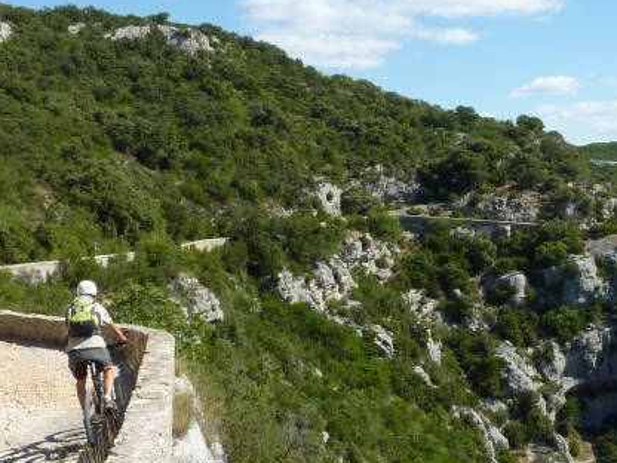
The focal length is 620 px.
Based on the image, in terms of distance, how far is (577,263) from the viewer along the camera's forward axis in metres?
37.8

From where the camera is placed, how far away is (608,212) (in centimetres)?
4360

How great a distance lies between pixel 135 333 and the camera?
10367mm

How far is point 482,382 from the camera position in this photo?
110 feet

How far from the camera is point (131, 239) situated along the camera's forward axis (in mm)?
29933

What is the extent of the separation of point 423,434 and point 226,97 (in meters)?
32.3

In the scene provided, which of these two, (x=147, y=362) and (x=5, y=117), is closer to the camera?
(x=147, y=362)

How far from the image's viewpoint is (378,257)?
127 ft

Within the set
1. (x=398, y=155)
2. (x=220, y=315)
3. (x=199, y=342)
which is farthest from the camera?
(x=398, y=155)

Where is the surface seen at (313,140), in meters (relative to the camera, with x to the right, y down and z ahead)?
(0.62, -6.99, 49.85)

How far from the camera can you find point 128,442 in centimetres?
611

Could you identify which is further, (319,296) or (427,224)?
(427,224)

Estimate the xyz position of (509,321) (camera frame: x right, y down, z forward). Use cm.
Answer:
(1226, 544, 3628)

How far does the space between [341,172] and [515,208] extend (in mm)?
13186

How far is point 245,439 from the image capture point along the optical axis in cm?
1047

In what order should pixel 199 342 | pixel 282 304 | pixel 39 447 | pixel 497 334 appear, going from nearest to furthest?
pixel 39 447 < pixel 199 342 < pixel 282 304 < pixel 497 334

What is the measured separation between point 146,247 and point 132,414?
20.7 meters

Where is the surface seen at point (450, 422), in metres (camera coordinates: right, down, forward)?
(7.13, 9.60, 29.92)

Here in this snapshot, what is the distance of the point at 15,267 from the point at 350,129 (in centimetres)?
3533

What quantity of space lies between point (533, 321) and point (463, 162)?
1573 centimetres

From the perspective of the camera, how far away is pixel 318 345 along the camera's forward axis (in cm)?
2912

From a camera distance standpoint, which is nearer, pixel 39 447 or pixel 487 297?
pixel 39 447

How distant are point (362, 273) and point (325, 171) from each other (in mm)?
11420
